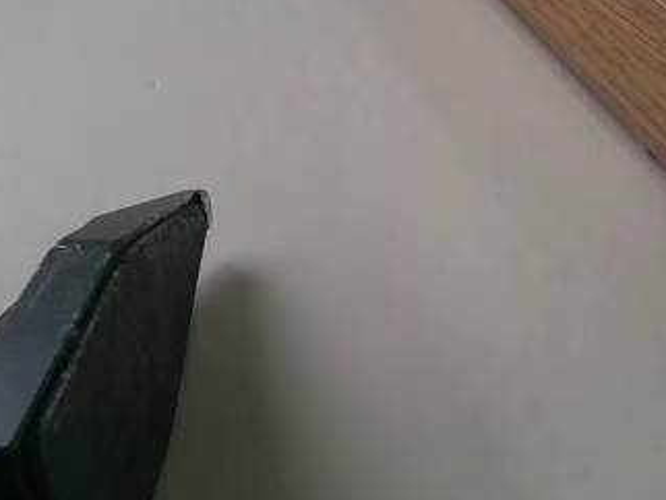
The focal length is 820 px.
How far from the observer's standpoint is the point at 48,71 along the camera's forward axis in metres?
0.127

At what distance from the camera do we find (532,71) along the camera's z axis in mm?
139

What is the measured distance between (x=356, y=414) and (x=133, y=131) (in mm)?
54

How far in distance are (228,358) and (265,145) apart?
0.118ft

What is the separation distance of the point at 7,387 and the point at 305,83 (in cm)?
7.9

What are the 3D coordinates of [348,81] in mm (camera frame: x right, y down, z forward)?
(3, -28, 133)

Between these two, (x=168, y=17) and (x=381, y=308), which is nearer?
(x=381, y=308)

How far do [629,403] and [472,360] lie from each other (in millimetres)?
20

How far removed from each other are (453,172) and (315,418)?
0.149 ft

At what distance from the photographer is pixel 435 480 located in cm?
9.3

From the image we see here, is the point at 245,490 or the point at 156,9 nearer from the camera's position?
the point at 245,490

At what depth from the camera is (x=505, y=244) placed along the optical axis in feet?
0.377

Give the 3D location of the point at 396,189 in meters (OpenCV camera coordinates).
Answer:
(0.009, -0.009, 0.119)

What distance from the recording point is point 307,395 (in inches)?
3.86

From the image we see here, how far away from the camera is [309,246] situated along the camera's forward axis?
0.366 feet

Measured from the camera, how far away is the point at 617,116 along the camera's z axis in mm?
134

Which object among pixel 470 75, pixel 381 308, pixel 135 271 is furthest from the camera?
pixel 470 75

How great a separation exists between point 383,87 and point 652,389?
0.063m

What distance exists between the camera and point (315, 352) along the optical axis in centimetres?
10.2

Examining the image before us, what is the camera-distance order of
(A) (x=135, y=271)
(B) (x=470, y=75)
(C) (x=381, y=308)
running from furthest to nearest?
(B) (x=470, y=75)
(C) (x=381, y=308)
(A) (x=135, y=271)

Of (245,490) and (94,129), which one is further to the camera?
(94,129)

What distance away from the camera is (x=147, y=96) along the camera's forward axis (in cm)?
12.6

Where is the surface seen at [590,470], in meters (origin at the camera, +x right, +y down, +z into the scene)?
(0.030, 0.026, 0.095)
